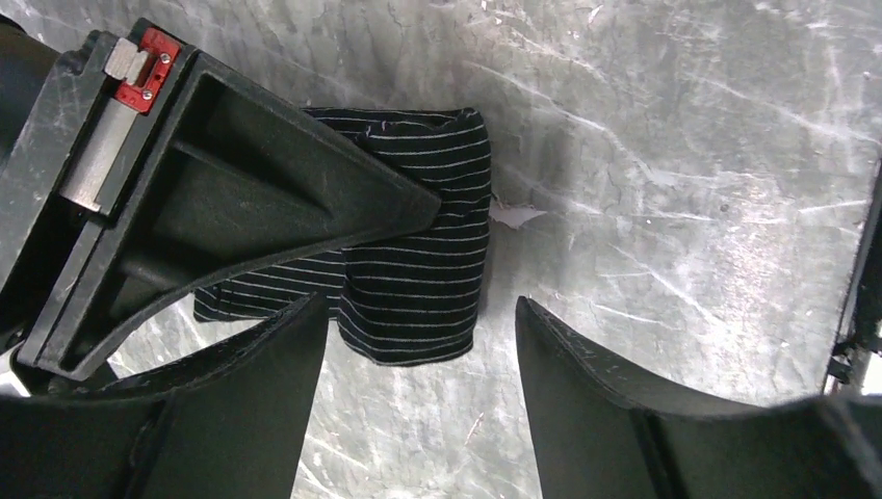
The gripper's remaining advance to be level with the striped cloth at (399, 285) is one centimetre.
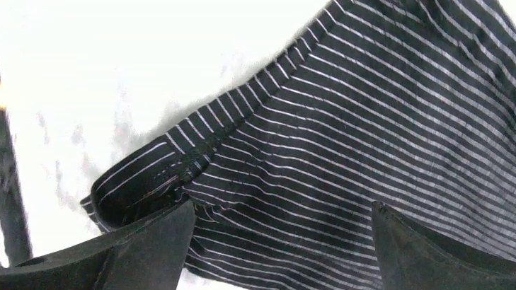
The gripper's remaining advance to be level with the striped cloth at (395, 114) is three centimetres.
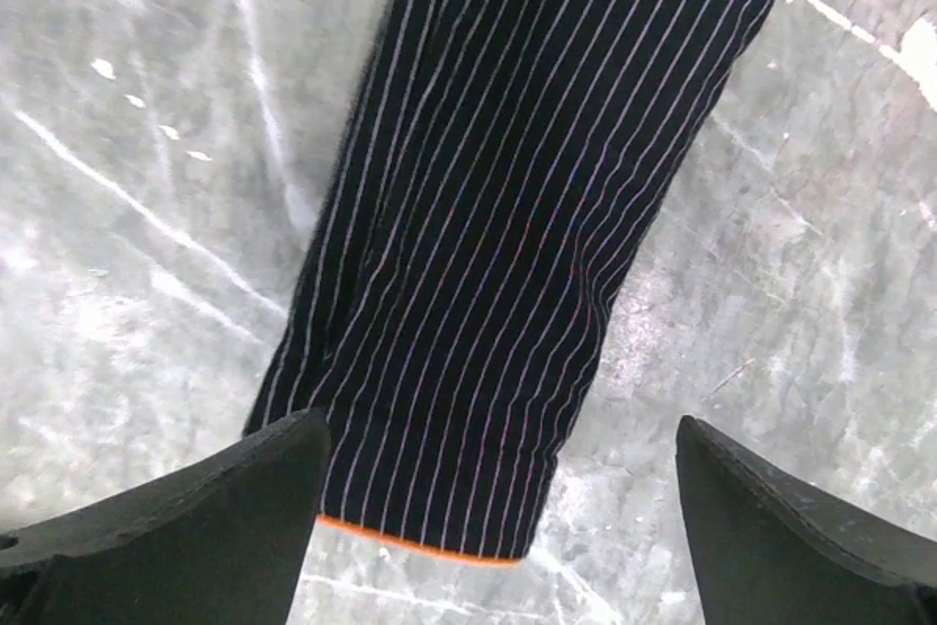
The gripper's remaining advance to be level with the striped garment at (546, 79) is nine centimetres.
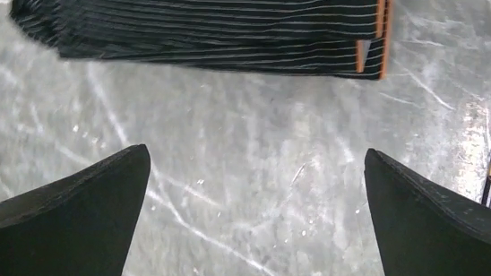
The gripper's remaining advance to be level with the striped cloth at (279, 10) is thirteen centimetres.
